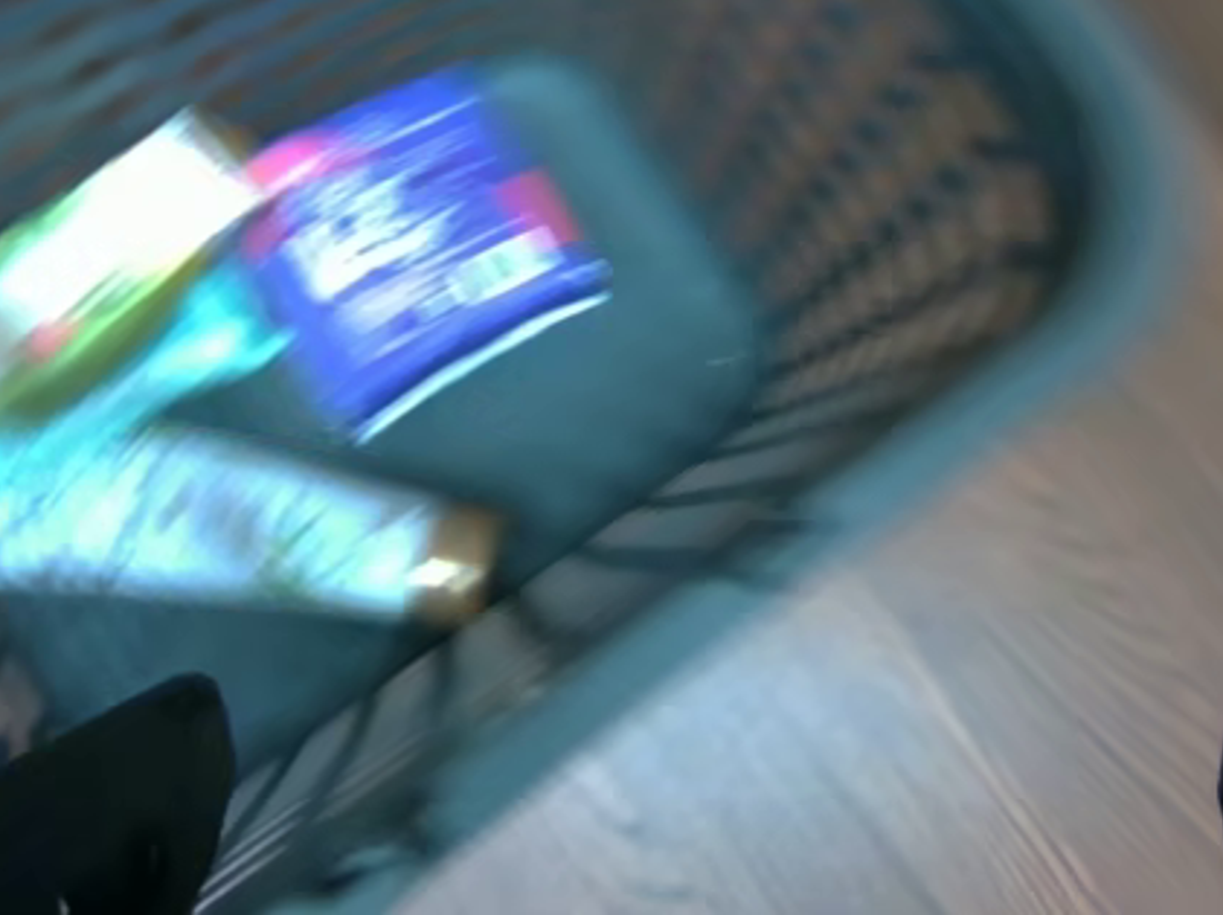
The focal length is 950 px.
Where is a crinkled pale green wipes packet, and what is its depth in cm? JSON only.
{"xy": [88, 320], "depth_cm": 37.6}
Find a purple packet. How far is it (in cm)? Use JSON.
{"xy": [419, 257], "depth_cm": 40.5}
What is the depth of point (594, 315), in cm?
47.0
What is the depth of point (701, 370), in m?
0.475
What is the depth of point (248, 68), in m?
0.376
